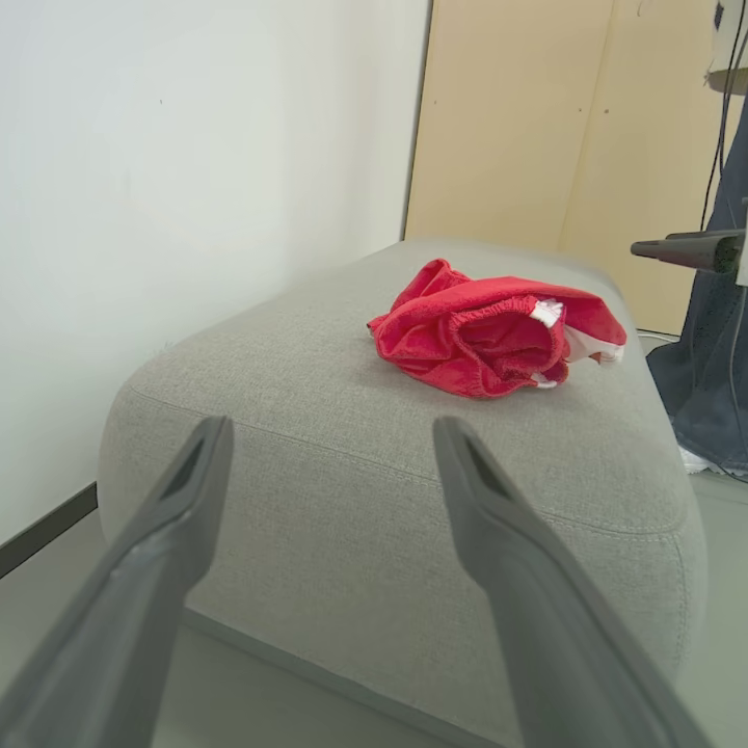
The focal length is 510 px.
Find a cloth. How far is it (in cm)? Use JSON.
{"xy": [483, 339], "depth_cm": 42.3}
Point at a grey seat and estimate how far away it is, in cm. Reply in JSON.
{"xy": [336, 590], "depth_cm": 41.3}
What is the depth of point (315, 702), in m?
0.551
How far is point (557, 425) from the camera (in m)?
0.415
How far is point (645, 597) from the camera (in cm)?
34.1
